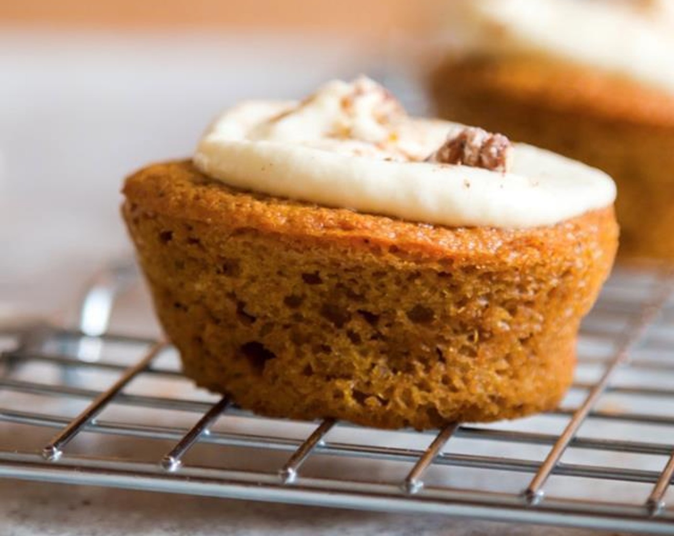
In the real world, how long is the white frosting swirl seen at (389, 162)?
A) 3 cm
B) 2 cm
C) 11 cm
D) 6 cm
D
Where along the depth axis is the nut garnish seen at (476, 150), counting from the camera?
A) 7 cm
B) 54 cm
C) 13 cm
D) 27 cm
D
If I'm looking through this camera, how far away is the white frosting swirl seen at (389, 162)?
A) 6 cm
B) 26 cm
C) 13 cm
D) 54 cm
B
